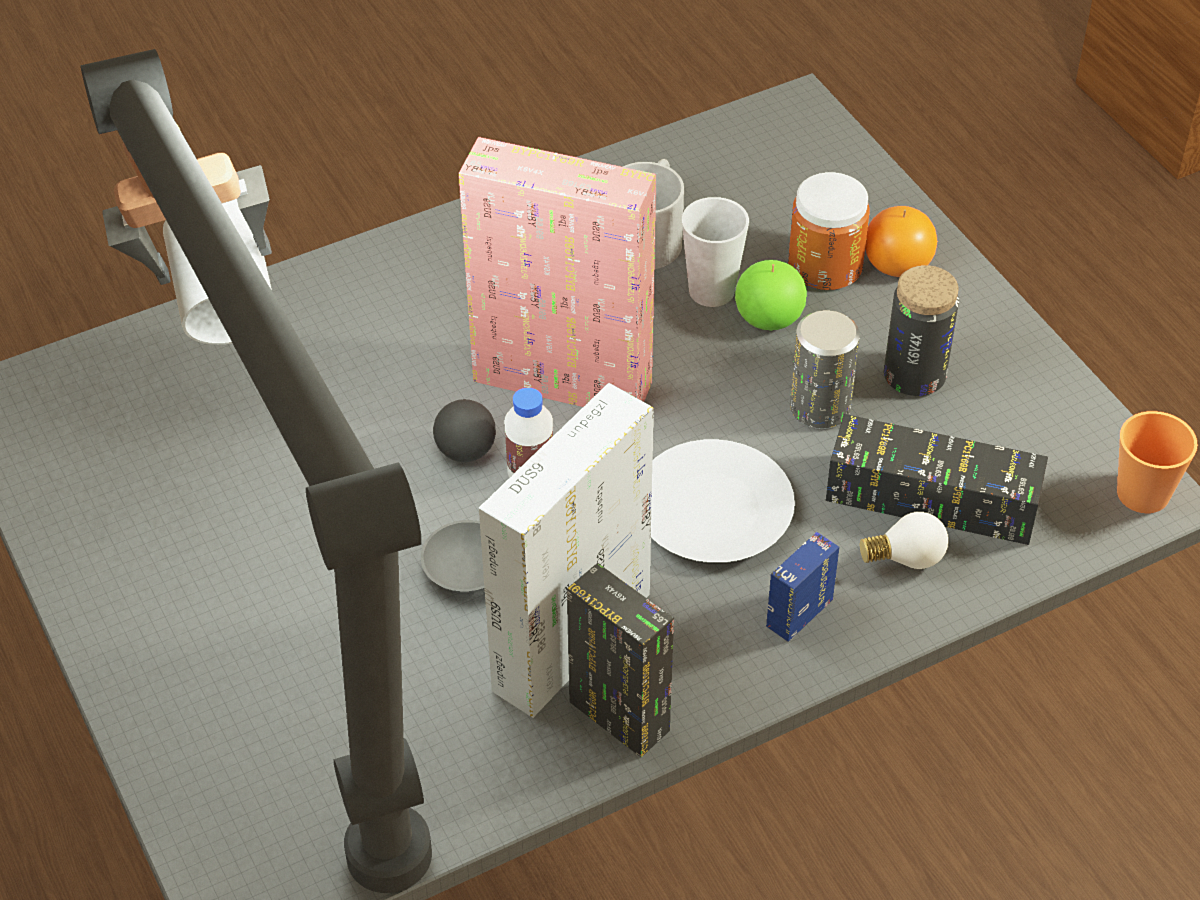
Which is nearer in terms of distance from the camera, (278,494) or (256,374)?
(256,374)

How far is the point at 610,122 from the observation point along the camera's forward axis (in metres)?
4.043

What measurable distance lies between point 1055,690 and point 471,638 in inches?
51.39

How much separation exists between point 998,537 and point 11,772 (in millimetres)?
1559

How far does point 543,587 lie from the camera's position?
198.8 centimetres

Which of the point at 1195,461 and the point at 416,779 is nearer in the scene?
the point at 416,779

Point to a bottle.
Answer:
(526, 428)

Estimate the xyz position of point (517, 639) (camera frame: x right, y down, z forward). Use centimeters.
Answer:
(-7.7, 17.6, 203.2)

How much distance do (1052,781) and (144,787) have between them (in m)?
1.495

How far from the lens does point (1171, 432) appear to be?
89.13 inches

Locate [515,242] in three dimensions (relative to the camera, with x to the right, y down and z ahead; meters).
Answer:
(-0.086, -0.211, 2.225)

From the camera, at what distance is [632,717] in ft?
6.712

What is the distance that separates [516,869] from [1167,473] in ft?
3.890

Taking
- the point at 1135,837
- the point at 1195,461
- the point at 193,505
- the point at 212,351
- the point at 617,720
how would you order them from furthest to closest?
1. the point at 1195,461
2. the point at 1135,837
3. the point at 212,351
4. the point at 193,505
5. the point at 617,720

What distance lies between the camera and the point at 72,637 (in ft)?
7.151

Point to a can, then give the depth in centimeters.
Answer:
(824, 369), 228.4 centimeters

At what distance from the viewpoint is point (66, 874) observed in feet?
9.855

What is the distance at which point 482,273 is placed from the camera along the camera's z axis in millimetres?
2274

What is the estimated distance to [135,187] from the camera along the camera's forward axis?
200.4 centimetres
